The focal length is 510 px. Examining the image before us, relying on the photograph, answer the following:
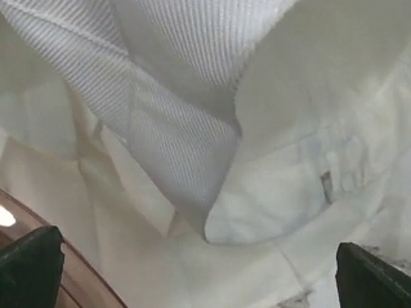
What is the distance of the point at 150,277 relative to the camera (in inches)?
12.38

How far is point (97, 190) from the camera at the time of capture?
0.32 m

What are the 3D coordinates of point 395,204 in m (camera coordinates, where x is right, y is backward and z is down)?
(0.128, -0.336, 0.034)

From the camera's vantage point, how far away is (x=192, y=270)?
0.32 metres

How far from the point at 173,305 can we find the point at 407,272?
159 millimetres

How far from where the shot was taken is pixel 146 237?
31.7 cm

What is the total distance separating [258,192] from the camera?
245 mm

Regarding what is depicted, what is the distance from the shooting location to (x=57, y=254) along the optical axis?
148 mm

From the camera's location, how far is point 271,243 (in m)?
0.33

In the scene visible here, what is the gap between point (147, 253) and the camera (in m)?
0.32

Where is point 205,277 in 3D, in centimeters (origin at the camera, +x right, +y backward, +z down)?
(0.0, -31.8, 7.9)

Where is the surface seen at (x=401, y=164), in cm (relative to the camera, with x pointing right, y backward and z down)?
(13.3, -34.1, 0.7)

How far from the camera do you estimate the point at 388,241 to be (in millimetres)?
332
